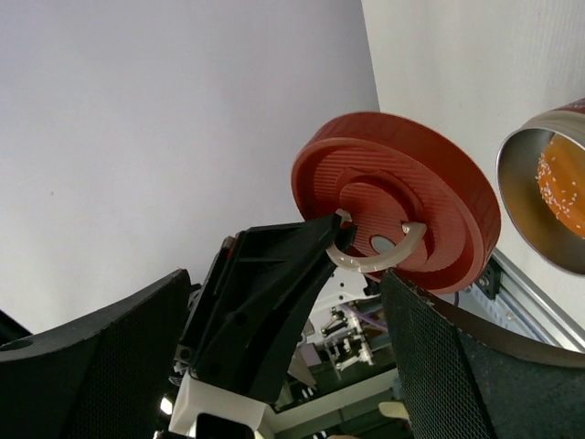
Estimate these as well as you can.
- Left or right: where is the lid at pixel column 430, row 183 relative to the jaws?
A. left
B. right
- B
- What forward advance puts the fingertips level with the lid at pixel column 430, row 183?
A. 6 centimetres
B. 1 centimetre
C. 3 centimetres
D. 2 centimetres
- C
